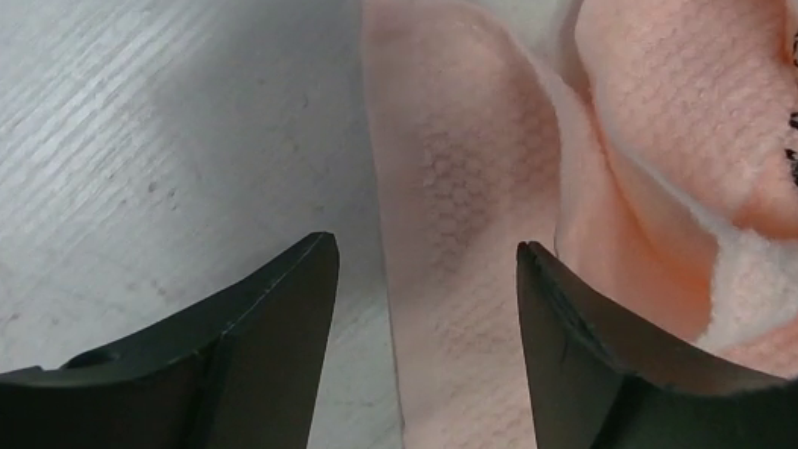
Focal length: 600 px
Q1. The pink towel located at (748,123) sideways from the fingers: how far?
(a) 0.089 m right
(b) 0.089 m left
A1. (a) 0.089 m right

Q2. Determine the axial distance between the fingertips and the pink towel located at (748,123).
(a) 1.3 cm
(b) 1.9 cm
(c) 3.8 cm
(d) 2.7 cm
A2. (c) 3.8 cm

